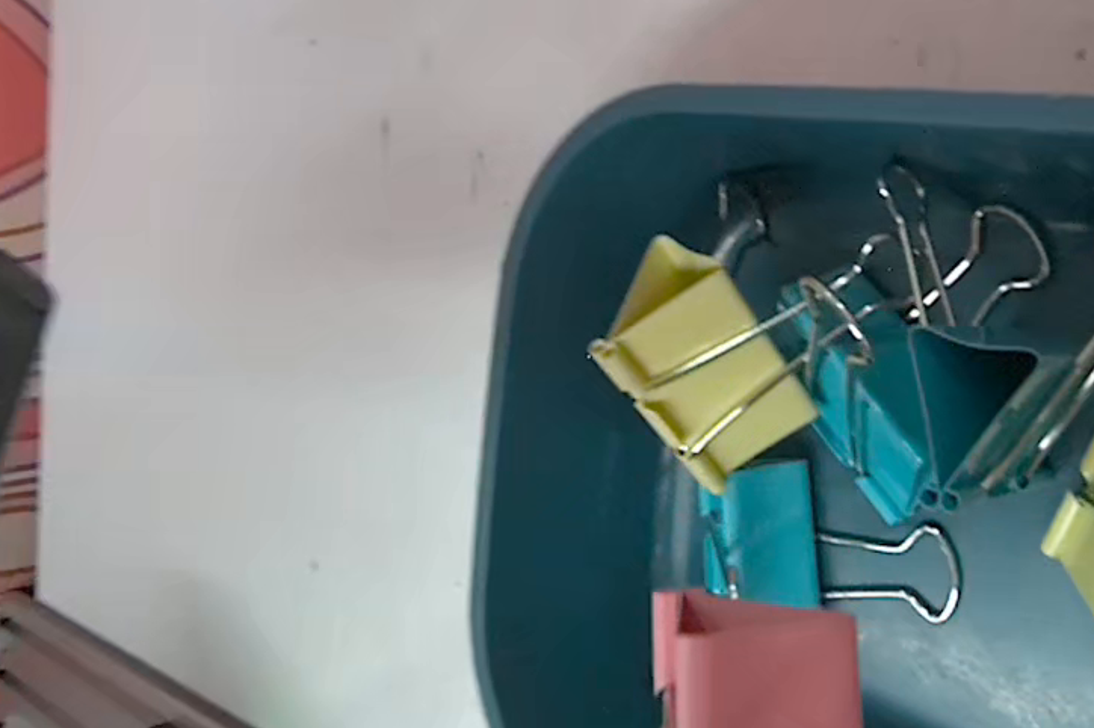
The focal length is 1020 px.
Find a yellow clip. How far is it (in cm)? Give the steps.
Position in the image: (694, 357)
Endpoints: (632, 282), (770, 445)
Size in pixels = sqrt((770 - 632)^2 + (445 - 282)^2) = 214 px
Physical size: about 5.0 cm
Distance = focal length * physical size / size in pixels = 1020 * 5.0 / 214 = 23.8 cm
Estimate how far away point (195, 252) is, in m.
0.478
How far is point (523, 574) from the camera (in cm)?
25.6
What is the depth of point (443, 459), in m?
0.361
